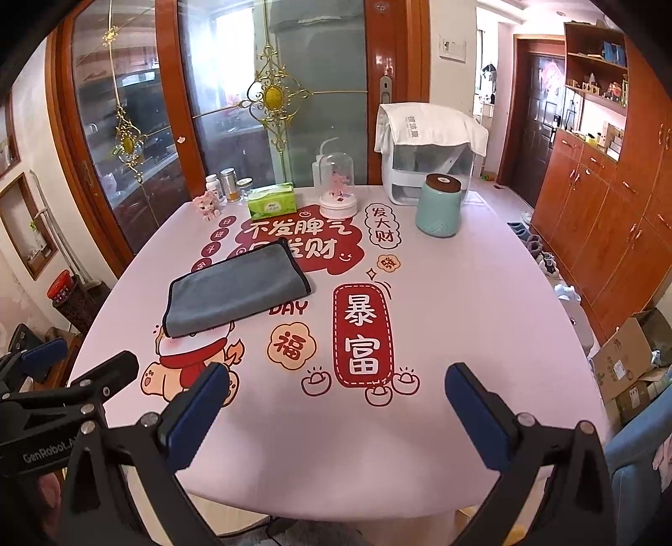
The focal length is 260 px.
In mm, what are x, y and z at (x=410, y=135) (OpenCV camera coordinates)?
(181, -378, 534)

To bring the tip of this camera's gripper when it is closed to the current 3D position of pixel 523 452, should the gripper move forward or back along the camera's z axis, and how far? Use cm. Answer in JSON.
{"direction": "back", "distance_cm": 7.9}

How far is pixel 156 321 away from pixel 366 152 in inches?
31.28

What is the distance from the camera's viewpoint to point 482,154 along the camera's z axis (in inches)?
21.39

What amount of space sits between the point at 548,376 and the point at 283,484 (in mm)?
463

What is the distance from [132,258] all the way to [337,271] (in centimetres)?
132.5

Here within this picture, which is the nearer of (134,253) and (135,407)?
(135,407)

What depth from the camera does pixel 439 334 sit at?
40.9 cm

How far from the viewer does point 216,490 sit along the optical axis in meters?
0.240

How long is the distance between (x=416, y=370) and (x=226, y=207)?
0.751m

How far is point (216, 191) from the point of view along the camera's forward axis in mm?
774

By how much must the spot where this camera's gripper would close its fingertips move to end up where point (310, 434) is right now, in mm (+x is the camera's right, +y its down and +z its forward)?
(-37, 161, 178)

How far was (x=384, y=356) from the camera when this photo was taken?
0.387 m

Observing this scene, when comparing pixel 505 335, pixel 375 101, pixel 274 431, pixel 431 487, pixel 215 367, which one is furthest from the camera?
pixel 375 101

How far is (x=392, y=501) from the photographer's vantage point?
0.235 meters

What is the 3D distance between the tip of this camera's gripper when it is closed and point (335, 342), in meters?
0.286

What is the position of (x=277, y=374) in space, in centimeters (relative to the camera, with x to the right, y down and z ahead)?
(-9.1, 13.0, 37.3)

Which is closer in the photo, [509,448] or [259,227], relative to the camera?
[509,448]

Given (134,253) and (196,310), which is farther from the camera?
(134,253)

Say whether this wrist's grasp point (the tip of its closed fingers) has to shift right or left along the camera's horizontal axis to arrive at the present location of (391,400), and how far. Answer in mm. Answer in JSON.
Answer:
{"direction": "right", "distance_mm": 76}

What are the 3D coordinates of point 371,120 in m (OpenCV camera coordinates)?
(0.108, -0.537, 0.690)

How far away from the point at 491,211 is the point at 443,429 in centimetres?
69.6

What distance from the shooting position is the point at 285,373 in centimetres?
37.5

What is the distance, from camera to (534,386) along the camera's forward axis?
318 mm

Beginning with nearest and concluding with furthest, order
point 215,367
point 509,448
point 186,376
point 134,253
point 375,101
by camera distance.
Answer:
1. point 509,448
2. point 215,367
3. point 186,376
4. point 375,101
5. point 134,253

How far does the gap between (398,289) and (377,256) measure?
10.7 cm

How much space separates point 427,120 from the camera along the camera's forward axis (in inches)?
20.65
